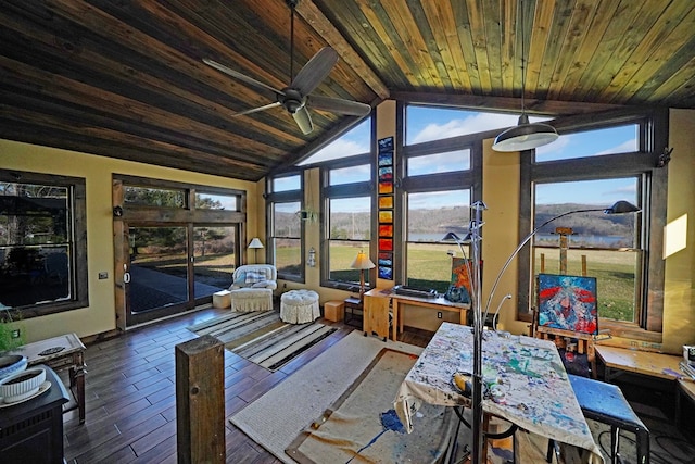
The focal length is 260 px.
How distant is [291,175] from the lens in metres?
5.92

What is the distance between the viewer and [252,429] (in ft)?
7.37

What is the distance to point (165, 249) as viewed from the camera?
495 centimetres

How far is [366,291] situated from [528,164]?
10.2 ft

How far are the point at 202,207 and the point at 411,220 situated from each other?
4253mm

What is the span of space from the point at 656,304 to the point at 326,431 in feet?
12.4

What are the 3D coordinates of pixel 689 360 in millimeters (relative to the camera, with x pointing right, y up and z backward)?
(3273, -1228, -2496)

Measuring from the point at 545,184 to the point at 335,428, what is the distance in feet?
12.6

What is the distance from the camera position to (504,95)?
3.53 meters

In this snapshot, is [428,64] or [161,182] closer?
[428,64]

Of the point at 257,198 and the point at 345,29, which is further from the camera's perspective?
the point at 257,198

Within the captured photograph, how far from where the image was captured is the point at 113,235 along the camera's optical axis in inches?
164

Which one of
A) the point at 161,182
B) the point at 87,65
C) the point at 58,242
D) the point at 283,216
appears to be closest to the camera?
the point at 87,65

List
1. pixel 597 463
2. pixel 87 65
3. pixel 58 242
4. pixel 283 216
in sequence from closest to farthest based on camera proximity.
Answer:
pixel 597 463 < pixel 87 65 < pixel 58 242 < pixel 283 216

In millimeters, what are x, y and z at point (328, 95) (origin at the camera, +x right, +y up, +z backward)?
(-290, 2089, -3977)

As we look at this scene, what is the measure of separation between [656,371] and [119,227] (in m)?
7.00

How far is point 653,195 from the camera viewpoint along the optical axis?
9.45 feet

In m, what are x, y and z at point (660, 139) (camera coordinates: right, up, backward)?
(3.42, 1.01, -2.84)

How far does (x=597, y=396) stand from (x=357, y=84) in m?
4.42

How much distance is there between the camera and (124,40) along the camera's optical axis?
8.32 feet

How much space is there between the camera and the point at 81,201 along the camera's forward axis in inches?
150

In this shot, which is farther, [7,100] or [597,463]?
[7,100]

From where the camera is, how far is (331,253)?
544 cm
